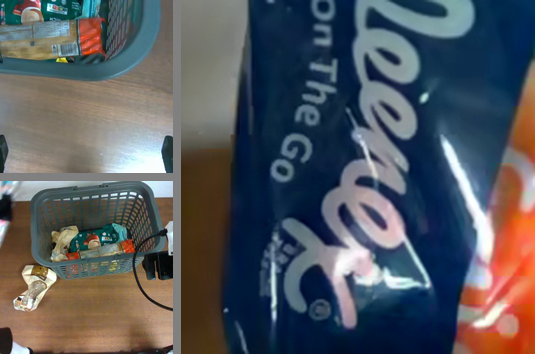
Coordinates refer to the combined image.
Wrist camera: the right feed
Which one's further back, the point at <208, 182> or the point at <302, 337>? the point at <208, 182>
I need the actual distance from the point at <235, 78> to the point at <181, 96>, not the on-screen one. approximately 2.4 in
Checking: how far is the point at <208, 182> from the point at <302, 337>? approximately 21.4 in
